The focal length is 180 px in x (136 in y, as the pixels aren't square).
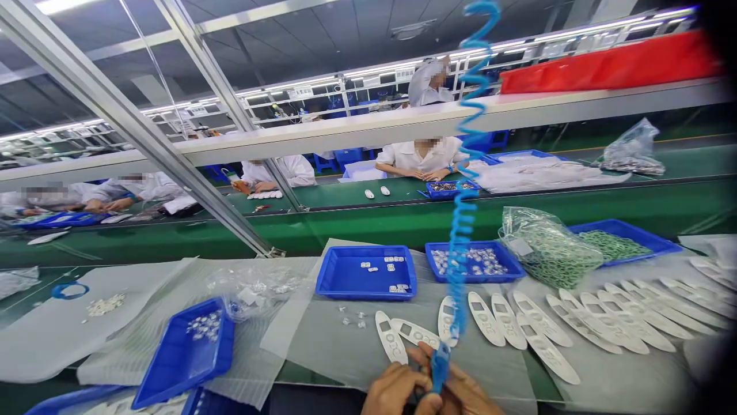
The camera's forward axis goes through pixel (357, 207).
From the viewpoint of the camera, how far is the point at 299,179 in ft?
4.115

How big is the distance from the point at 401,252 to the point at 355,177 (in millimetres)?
1347

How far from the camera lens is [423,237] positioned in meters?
1.155

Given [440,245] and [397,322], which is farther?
[440,245]

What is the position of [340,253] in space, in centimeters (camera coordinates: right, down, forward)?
(-5.8, 20.7, 60.7)

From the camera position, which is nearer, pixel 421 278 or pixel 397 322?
pixel 397 322

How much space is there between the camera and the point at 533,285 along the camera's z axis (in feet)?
1.478

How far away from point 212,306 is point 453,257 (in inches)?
27.88

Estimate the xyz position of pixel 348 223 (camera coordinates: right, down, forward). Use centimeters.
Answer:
(-6.2, 14.0, 117.8)

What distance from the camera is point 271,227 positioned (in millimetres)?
1543

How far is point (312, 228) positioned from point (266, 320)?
2.046 feet

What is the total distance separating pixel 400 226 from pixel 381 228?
0.138 meters

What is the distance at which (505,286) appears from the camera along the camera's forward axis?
456mm

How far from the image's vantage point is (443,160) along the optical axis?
110.4 centimetres

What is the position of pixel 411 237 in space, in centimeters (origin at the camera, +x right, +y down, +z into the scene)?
(33.7, 25.5, 114.0)

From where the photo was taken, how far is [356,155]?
3227 millimetres

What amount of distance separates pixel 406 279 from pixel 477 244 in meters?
0.271

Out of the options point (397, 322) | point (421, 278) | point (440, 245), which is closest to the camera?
point (397, 322)

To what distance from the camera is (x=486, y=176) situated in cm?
95.8

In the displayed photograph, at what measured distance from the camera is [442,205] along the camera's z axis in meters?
1.449

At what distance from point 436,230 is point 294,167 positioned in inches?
44.34

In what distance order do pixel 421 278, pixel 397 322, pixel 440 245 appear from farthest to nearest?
1. pixel 440 245
2. pixel 421 278
3. pixel 397 322
